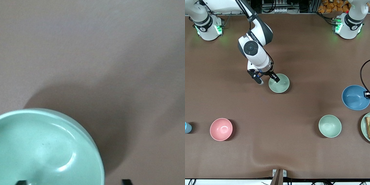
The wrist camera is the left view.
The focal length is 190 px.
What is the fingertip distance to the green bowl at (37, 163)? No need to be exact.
8cm

